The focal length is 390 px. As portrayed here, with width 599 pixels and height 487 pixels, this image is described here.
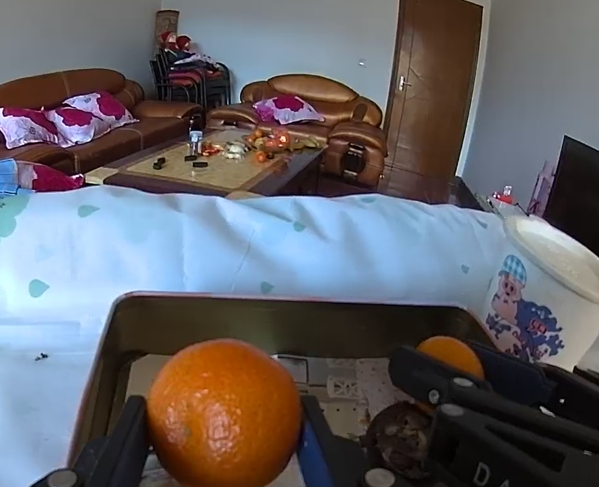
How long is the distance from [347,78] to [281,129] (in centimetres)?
136.8

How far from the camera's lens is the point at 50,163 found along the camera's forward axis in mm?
1701

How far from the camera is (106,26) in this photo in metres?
3.001

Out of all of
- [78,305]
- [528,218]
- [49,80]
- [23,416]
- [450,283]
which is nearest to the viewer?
[23,416]

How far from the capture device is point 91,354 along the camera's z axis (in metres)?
0.189

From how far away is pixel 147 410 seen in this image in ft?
0.306

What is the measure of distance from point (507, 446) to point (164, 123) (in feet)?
10.262

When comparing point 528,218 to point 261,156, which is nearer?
point 528,218

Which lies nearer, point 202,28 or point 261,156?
point 261,156

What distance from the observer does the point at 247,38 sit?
3835 millimetres

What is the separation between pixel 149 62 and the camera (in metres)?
3.812

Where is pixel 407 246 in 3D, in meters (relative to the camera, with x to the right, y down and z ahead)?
(0.081, 0.000, 0.280)

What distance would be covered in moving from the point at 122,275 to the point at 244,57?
4.293 m

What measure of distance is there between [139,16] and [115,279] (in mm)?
4378

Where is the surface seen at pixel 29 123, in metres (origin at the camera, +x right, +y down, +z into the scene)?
(-1.505, -0.783, 1.777)

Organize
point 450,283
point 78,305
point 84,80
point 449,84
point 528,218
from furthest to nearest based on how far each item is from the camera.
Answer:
point 449,84
point 84,80
point 450,283
point 528,218
point 78,305

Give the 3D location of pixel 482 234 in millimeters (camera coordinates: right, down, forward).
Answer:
(163, -13, 318)

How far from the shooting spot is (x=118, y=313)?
0.165m

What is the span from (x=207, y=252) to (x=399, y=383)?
138 mm

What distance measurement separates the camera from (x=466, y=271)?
29.2 cm

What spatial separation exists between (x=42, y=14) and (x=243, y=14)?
7.058ft

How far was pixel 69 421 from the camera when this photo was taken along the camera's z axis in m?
0.147

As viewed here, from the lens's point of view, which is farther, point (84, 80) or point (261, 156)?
point (84, 80)
